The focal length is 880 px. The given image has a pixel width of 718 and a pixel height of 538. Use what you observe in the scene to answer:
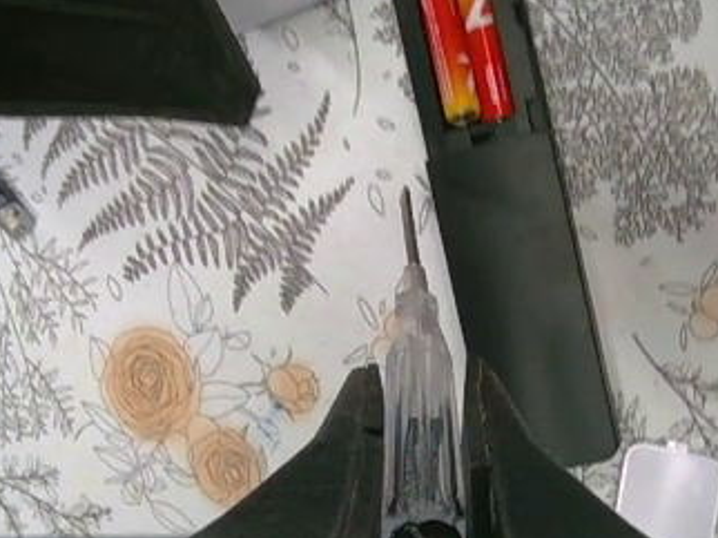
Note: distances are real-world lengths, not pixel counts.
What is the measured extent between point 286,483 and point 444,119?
6.78 inches

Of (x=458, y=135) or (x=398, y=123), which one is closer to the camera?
(x=458, y=135)

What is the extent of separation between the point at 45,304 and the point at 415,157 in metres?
0.15

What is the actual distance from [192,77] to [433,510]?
0.13m

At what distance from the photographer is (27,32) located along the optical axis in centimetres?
18.3

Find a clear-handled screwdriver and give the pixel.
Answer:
(418, 378)

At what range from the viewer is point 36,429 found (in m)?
0.34

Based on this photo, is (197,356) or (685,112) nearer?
(685,112)

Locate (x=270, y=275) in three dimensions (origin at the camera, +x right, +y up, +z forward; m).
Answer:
(-0.028, -0.002, 0.292)

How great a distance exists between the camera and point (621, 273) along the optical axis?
24.5 centimetres

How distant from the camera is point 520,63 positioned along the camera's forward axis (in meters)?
0.24

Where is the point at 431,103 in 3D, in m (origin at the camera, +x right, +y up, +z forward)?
(0.021, 0.047, 0.252)

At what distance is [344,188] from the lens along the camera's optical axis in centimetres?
27.9

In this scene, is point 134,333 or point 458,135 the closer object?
point 458,135

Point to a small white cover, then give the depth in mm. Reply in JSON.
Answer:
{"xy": [674, 494], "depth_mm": 241}

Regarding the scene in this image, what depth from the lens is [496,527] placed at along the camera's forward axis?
83 mm

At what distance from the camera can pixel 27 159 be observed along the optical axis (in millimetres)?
331

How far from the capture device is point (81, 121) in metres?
0.32

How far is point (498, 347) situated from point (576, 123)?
2.67 inches
